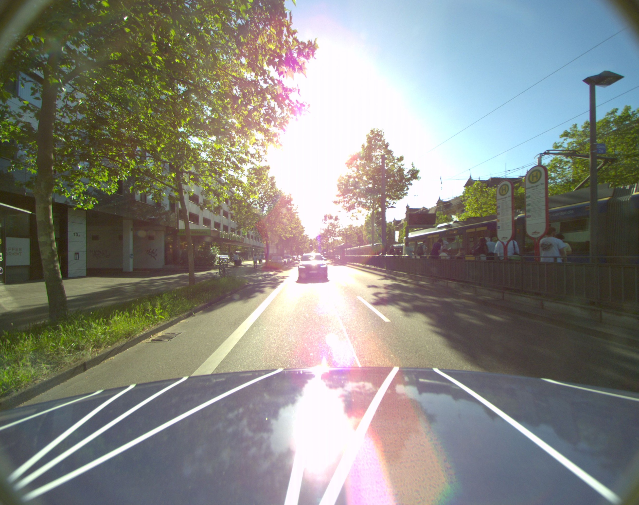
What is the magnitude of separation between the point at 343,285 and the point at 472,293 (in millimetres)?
5910

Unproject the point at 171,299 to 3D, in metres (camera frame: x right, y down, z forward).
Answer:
(-4.46, 1.32, 6.69)

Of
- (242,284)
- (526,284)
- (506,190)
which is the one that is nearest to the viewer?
(526,284)

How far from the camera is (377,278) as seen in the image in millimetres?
14454

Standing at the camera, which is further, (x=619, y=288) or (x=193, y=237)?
(x=193, y=237)

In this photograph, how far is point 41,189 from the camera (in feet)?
13.1

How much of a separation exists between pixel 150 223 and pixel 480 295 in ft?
87.3

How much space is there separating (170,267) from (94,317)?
772 inches

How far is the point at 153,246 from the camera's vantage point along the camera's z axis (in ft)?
72.3

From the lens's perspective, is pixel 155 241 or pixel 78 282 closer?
pixel 78 282

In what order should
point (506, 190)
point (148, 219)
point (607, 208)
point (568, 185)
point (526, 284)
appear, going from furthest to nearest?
point (568, 185)
point (148, 219)
point (607, 208)
point (506, 190)
point (526, 284)

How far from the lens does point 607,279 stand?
404cm

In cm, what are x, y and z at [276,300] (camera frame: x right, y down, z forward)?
(-166, 169, 837)

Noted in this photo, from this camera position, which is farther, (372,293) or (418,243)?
(418,243)

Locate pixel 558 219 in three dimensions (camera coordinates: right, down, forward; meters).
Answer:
(8.63, -1.28, 8.15)

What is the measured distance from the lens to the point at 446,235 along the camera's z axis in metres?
14.8

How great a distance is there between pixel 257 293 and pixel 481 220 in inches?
483

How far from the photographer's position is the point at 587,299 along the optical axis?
14.3 ft

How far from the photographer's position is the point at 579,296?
4453 millimetres

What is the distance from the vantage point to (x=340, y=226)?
5387 cm

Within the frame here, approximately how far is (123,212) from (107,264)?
9674 mm

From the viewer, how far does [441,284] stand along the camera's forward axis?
28.9ft

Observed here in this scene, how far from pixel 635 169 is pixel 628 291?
28.2 m
